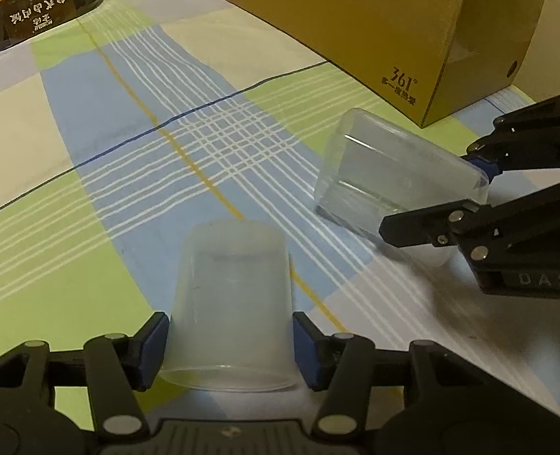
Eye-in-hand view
### Could you check which is nearer to the camera, the frosted plastic cup at (232, 306) or the point at (58, 254)?
the frosted plastic cup at (232, 306)

### Of the point at (534, 307) and the point at (531, 150), which lies nearer to the camera?
the point at (531, 150)

### What's the depth to the point at (217, 354)?
0.122 m

### Work out whether the point at (115, 16) or the point at (166, 353) is the more distant one.
the point at (115, 16)

### The frosted plastic cup at (232, 306) to the point at (115, 16), how far?
0.425 m

### From where this photo was taken, how far away is the point at (385, 56)?
0.270 m

### Please compute the straight-line distance between the point at (58, 254) and the point at (385, 56).
0.279 m

